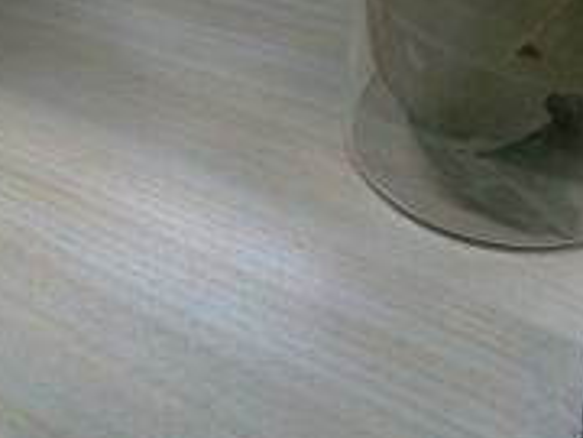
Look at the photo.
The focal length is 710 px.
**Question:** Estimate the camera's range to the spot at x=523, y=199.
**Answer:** 12.8 centimetres.

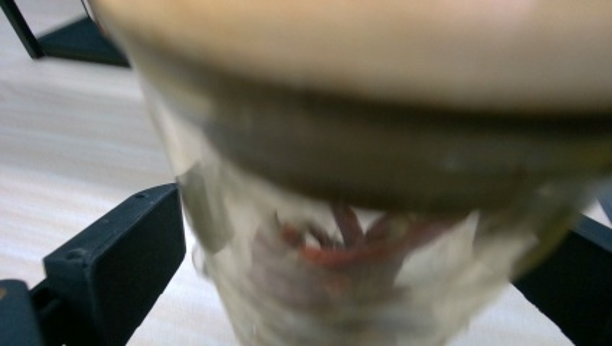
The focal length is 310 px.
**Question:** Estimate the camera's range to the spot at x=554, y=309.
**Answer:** 6.9 centimetres.

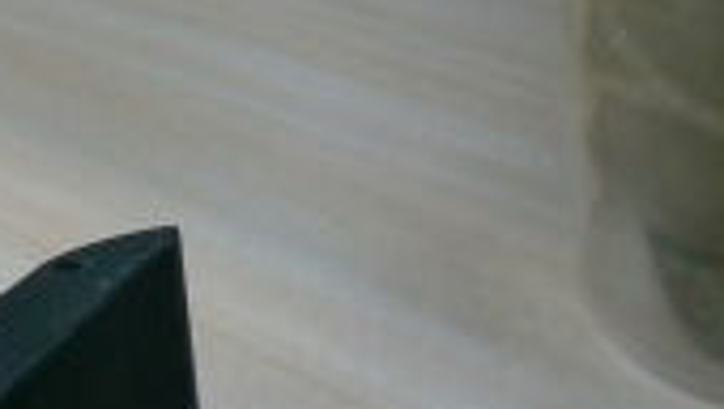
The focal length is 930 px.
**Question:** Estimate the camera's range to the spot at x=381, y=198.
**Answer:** 17.8 centimetres.

